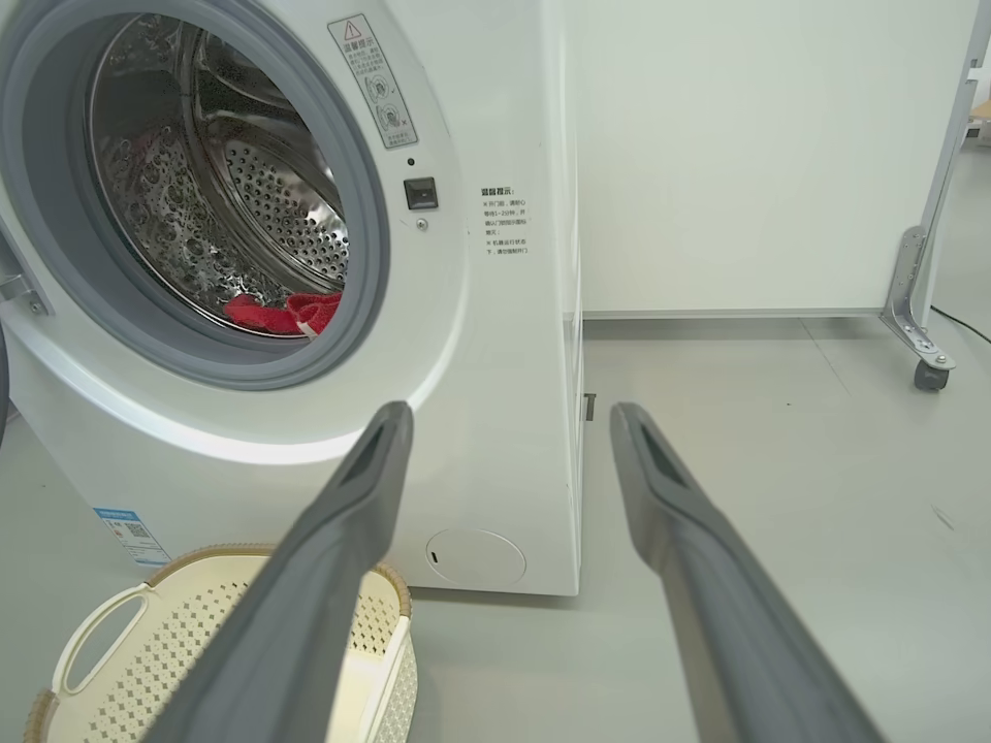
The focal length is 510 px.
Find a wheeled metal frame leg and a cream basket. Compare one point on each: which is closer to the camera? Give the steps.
Wheeled metal frame leg: at (897, 313), depth ≈ 88.8 cm
Cream basket: at (103, 710), depth ≈ 41.1 cm
Compare the depths: 41.1 < 88.8
Answer: cream basket
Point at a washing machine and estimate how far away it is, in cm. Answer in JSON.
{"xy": [204, 215], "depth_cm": 69.3}
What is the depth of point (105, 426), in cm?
48.8
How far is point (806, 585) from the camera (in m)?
0.550
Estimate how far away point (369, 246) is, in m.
0.364
